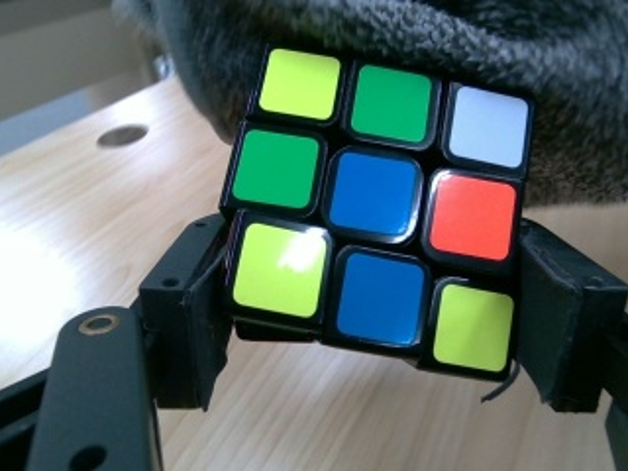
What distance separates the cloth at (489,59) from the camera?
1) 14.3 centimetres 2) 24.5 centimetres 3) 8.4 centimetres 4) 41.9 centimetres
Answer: 3) 8.4 centimetres
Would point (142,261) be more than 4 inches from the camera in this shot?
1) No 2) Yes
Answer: 2) Yes
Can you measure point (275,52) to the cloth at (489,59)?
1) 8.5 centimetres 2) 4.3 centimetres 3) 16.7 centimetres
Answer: 2) 4.3 centimetres
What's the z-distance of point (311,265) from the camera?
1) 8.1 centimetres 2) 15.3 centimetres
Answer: 1) 8.1 centimetres
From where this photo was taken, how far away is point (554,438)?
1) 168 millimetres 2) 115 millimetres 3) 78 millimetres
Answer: 1) 168 millimetres
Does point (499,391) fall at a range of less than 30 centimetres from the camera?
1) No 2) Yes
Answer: 2) Yes
